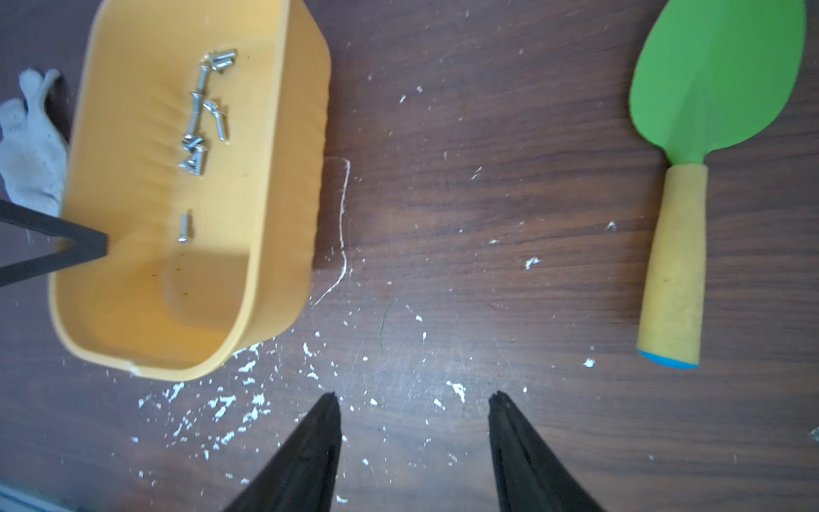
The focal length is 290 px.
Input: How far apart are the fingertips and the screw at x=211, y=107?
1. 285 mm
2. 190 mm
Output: 1
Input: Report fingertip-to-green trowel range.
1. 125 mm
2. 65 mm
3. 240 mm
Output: 3
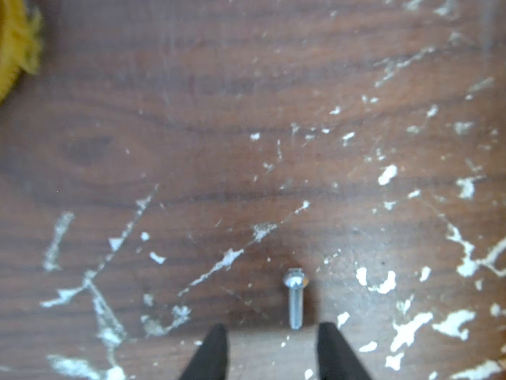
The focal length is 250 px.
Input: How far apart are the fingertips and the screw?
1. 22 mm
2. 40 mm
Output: 1
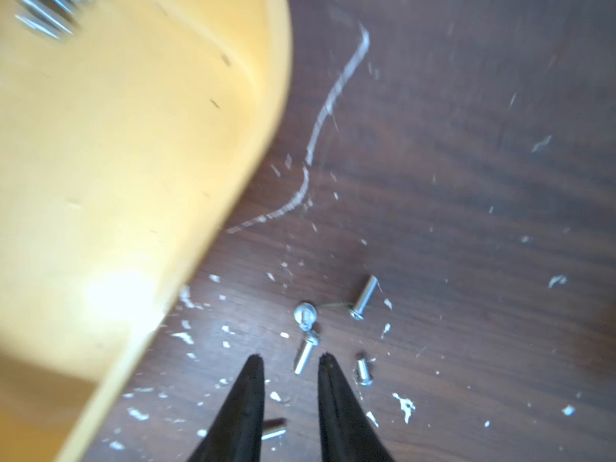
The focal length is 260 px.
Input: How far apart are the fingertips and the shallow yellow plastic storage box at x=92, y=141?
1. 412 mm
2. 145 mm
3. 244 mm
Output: 2
